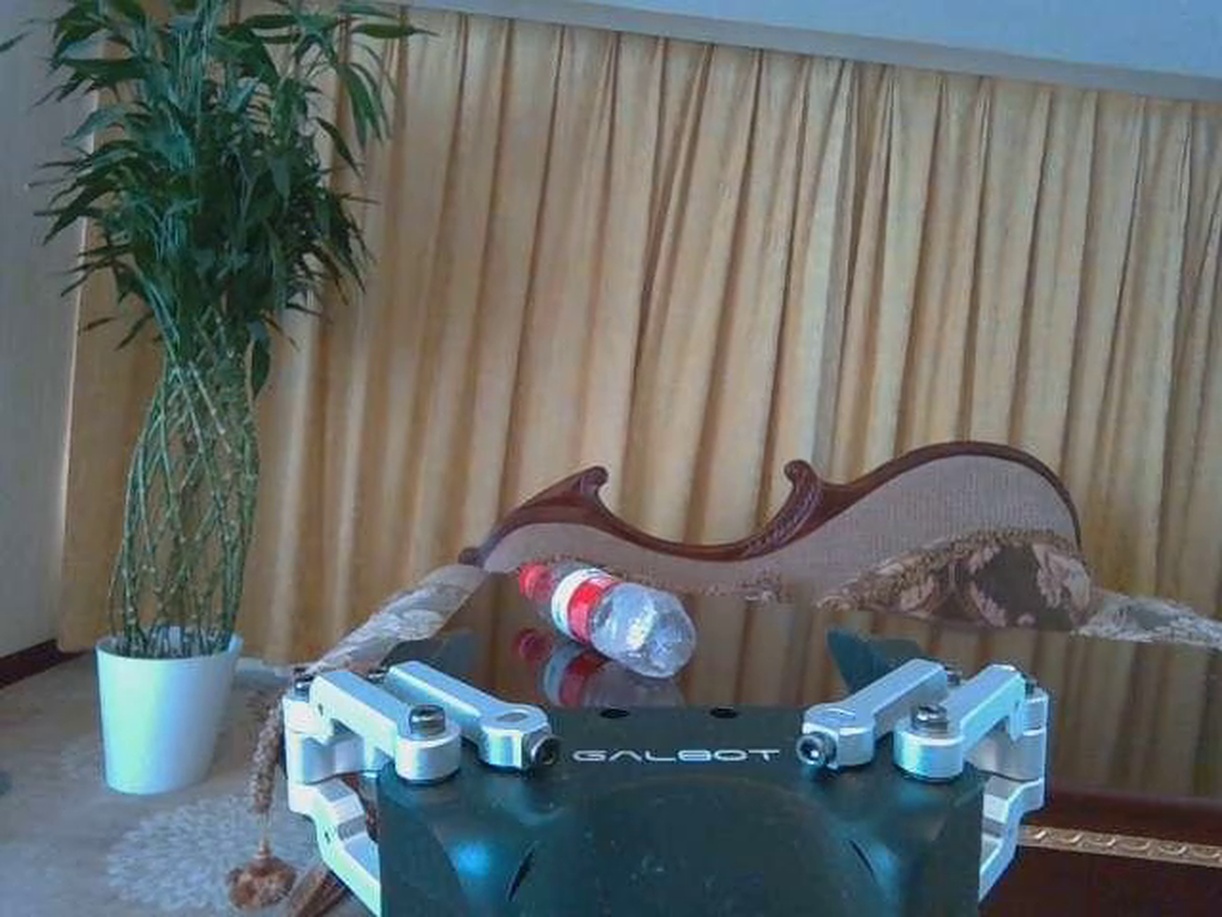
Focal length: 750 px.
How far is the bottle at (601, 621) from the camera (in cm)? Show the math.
Physical size ≈ 5.5 cm
Endpoints: (593, 646), (617, 580)
Size in the image = √((617 − 593)² + (646 − 580)²) = 70 px
Depth = focal length × physical size / size in the image = 750 × 5.5 / 70 = 58.9 cm
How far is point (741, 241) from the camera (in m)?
2.573
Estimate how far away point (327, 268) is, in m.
2.180
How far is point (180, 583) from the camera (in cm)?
202.2
